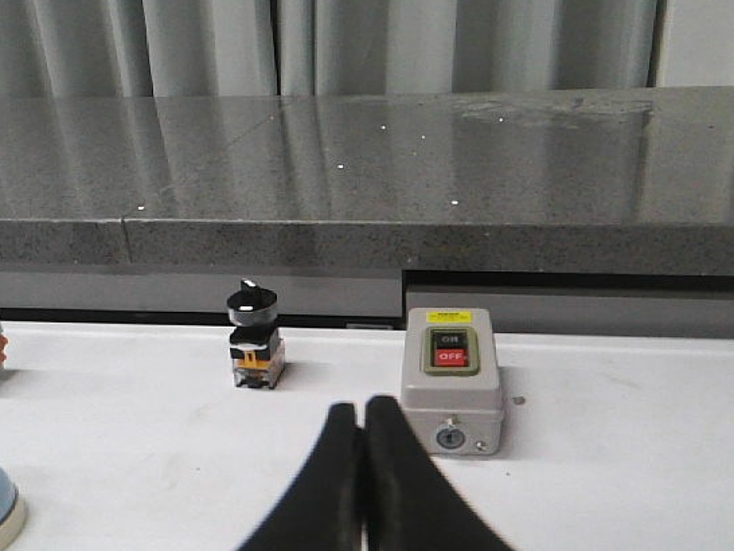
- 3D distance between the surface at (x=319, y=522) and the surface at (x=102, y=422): 410 mm
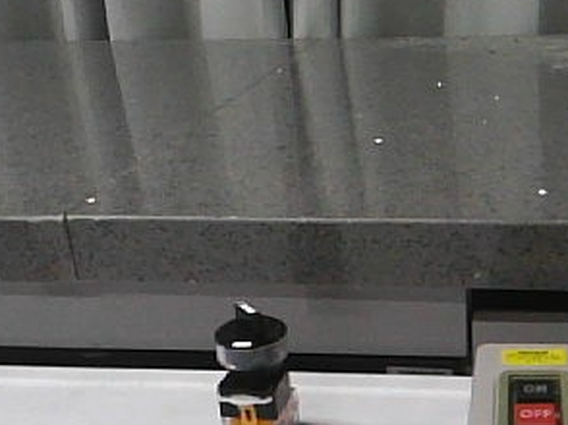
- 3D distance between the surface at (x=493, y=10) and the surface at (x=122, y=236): 693 mm
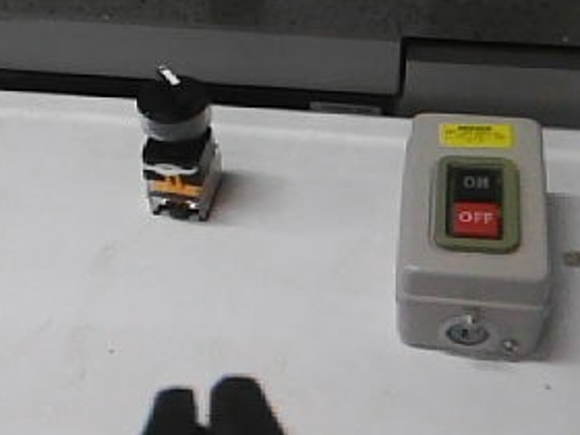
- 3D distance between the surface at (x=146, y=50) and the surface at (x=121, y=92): 35 mm
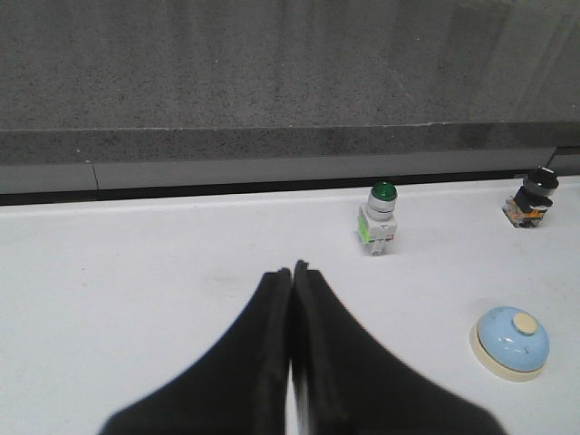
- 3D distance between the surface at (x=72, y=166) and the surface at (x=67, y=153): 30 mm
